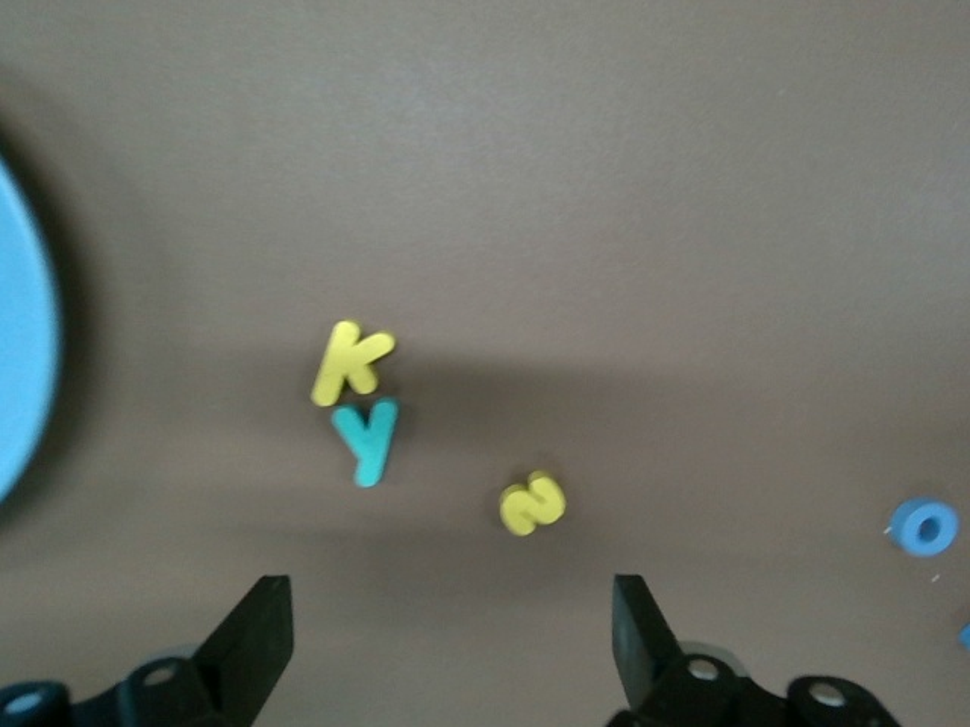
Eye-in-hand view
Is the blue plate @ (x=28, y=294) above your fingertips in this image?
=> Yes
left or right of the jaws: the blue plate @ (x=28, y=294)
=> Left
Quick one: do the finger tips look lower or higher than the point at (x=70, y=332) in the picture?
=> Lower
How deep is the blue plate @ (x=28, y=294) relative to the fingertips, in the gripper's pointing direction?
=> 0.05 metres
